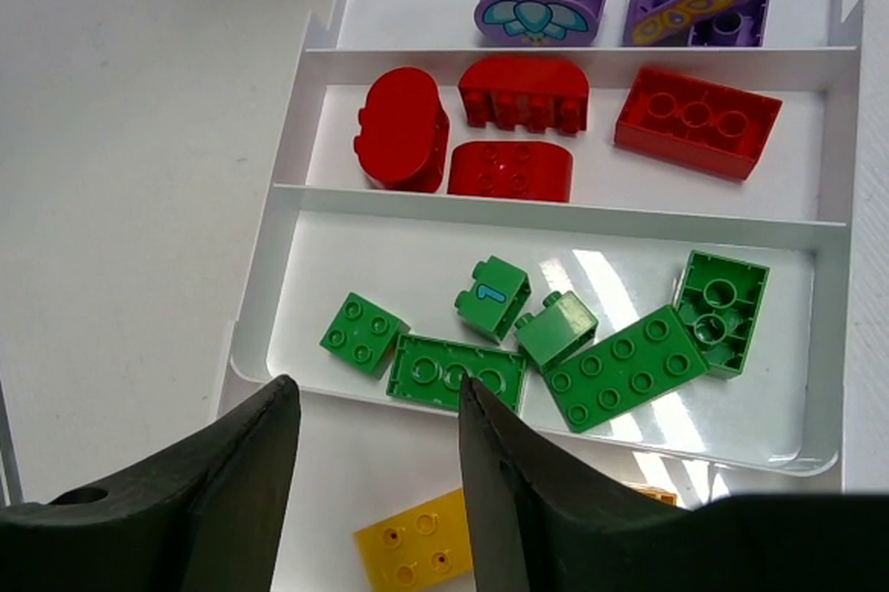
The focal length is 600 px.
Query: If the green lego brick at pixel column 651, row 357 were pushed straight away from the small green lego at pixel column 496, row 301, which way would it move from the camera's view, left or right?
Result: right
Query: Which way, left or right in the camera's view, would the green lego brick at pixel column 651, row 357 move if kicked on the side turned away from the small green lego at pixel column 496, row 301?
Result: left
